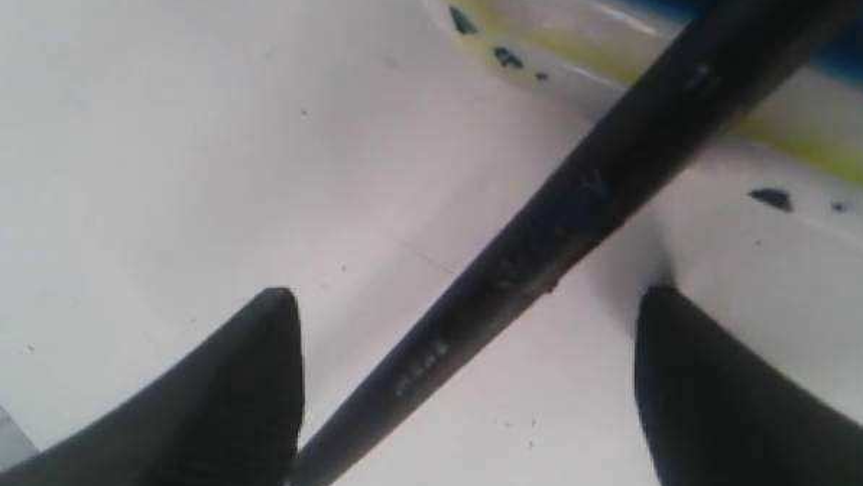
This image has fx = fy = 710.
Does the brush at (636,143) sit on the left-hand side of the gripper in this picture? No.
